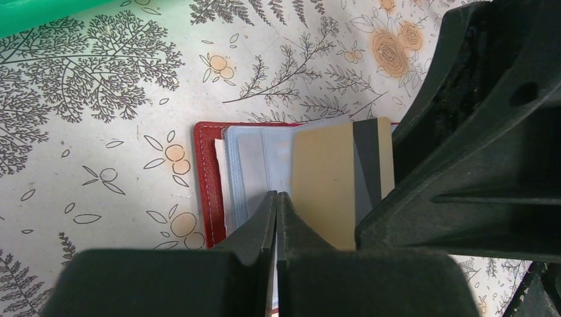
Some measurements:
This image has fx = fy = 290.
Input: Tell me the distance from the viewpoint to the spot at <153, 292>. Measure in metres. Tell me briefly.
Output: Around 0.030 meters.
Input: More than 0.27 meters between the camera and the spot at <295, 144>? Answer yes or no.
Output: No.
Input: How far into the scene is the spot at <430, 121>, counting from the camera (metres)? Tell me briefly.
Output: 0.137 meters or so.
Input: Can you tell how far the spot at <96, 50> is from the camera (metres)? Tell me briefly.
Output: Depth: 0.140 meters.
Input: Report the depth value at the spot at <91, 256>. Measure in metres. Answer in a sentence.
Output: That's 0.032 meters.
